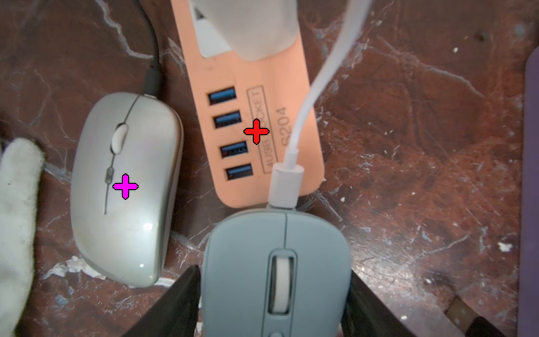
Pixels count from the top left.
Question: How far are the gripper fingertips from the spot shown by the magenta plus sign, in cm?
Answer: 8.4

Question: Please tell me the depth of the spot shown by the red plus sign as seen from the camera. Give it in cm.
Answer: 8.0

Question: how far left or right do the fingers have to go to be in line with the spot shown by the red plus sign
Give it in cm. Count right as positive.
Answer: -0.5

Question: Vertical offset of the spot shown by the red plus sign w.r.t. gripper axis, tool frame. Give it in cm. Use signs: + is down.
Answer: -6.5

